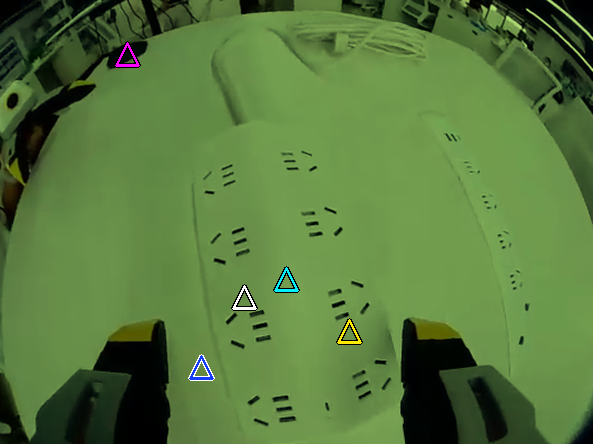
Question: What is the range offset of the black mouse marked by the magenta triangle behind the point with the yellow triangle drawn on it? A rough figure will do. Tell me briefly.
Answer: Around 18 centimeters deeper.

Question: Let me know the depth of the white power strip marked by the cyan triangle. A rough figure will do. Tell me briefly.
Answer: The camera is 11 centimeters from the white power strip marked by the cyan triangle.

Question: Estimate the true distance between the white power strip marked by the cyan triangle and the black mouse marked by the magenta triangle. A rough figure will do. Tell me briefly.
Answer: It comes to 53 centimeters.

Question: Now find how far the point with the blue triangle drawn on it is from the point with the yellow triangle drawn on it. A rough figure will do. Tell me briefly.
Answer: Somewhere around 9 centimeters.

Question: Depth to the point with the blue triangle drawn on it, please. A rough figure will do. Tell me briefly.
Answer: The camera is 12 centimeters from the point with the blue triangle drawn on it.

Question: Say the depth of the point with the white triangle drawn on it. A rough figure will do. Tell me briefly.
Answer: 11 centimeters, roughly.

